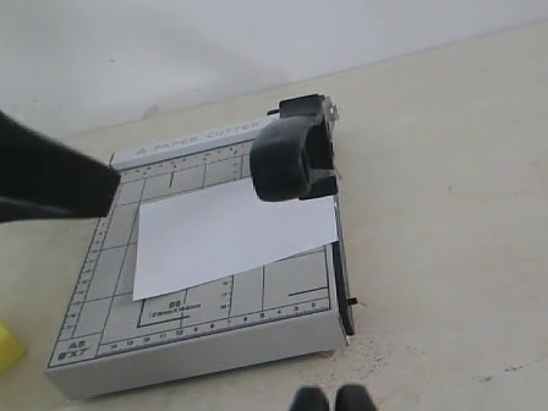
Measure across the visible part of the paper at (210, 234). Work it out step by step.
True size ≈ 13.8 cm
Edge pixels: (137, 253), (334, 203)
Size in the image = √((334 - 137)² + (253 - 203)²) = 203 px
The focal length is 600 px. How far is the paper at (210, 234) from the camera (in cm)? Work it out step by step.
Depth = focal length × true size / size in the image = 600 × 13.8 / 203 = 40.8 cm
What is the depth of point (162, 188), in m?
0.461
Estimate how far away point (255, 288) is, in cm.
35.9
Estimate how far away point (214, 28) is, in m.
0.579
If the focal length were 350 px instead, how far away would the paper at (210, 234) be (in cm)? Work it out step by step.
Depth = focal length × true size / size in the image = 350 × 13.8 / 203 = 23.8 cm
